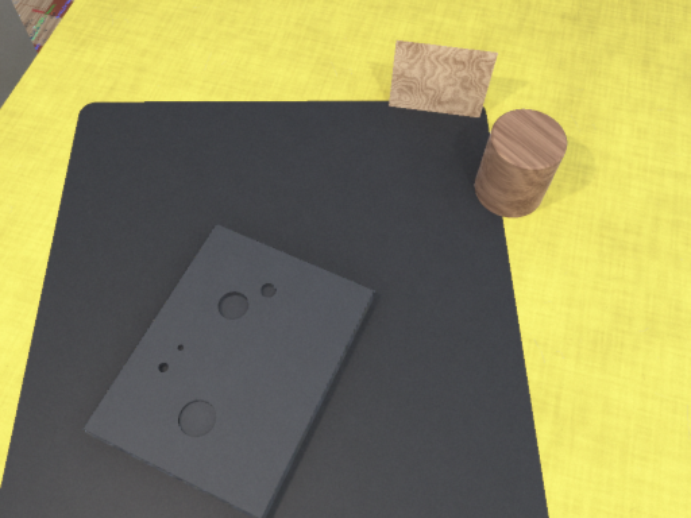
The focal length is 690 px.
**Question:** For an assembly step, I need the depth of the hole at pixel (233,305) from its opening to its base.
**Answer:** About 0.6 cm.

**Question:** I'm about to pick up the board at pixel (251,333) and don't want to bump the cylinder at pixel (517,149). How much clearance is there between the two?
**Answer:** About 11.1 cm.

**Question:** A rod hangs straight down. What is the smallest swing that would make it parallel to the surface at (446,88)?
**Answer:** About 0 degrees.

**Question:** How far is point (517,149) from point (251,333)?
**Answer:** About 21.1 cm.

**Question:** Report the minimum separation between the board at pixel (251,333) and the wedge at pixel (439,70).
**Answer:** About 16.1 cm.

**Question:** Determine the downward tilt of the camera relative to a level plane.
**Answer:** About 61 degrees.

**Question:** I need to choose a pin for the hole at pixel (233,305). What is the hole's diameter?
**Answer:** About 2.0 cm.

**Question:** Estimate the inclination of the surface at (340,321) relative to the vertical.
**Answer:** About 90 degrees.

